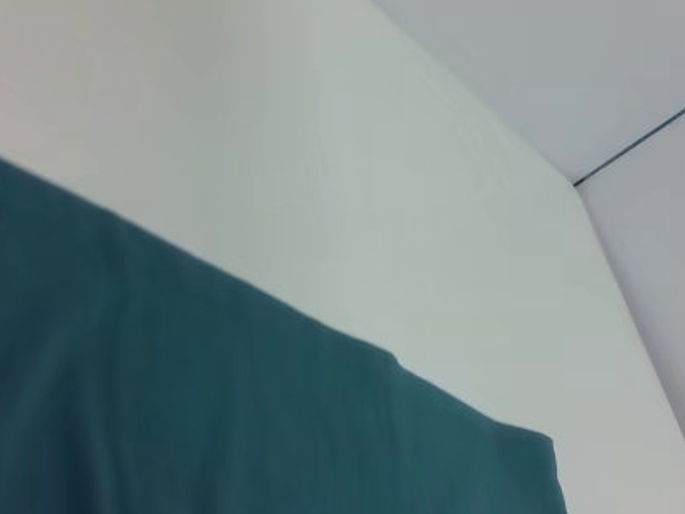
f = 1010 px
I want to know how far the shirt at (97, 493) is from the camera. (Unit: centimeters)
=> about 33.6 cm
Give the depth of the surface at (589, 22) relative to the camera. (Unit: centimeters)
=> about 95.8 cm
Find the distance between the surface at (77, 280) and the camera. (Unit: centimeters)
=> about 39.3 cm
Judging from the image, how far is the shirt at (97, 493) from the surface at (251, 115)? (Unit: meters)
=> about 0.317 m
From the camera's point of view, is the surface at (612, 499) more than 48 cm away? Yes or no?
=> yes
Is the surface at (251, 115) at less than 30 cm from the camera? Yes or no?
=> no
